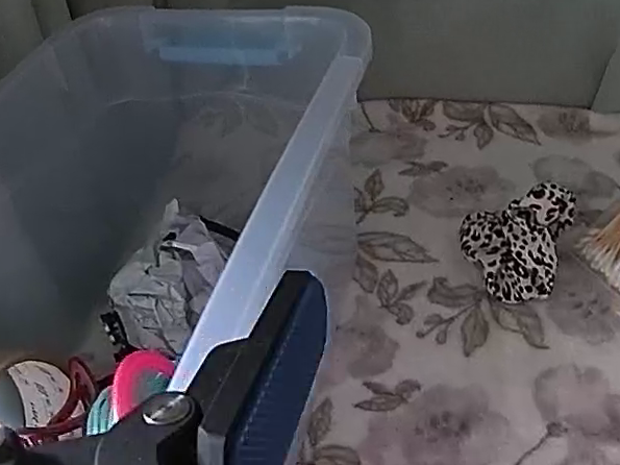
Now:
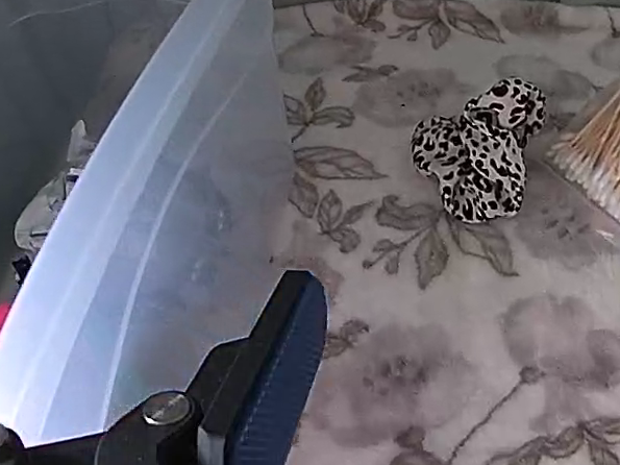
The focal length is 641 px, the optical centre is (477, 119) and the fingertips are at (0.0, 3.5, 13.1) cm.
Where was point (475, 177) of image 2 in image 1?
[514, 265]
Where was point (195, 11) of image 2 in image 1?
[307, 128]
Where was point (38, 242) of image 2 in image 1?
[136, 301]
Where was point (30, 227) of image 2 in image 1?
[127, 287]
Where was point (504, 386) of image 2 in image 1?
[533, 437]
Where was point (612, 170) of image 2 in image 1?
out of view
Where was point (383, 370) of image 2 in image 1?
[432, 422]
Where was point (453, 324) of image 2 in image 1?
[492, 386]
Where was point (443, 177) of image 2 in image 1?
[487, 264]
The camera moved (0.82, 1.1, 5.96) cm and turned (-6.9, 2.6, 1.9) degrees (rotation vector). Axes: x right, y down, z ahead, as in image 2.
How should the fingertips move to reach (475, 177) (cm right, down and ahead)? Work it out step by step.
Match in image 1: (514, 265)
Lens distortion: too large to triangulate
Depth by eye ≈ 31.9 cm
Right of the camera = (x − centre x) × depth / focal length = (475 − 477) × 31.9 / 641 = -0.1 cm
Down from the camera = (y − centre y) × depth / focal length = (177 − 119) × 31.9 / 641 = 2.9 cm
Offset = (right, down, depth) − fingertips = (-0.1, 2.9, 31.9) − (0.0, 3.5, 13.1) = (-0.1, -0.6, 18.8) cm
Would the fingertips close on that exact spot? no
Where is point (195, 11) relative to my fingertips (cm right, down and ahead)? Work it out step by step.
Match in image 1: (307, 128)
Lens distortion: too large to triangulate
Depth by eye ≈ 18.6 cm
Right of the camera ≈ -8.9 cm
Down from the camera ≈ -3.4 cm
Offset = (right, down, depth) − fingertips = (-8.9, -3.4, 18.6) − (0.0, 3.5, 13.1) = (-8.9, -6.9, 5.5) cm
Would the fingertips close on that exact spot? no
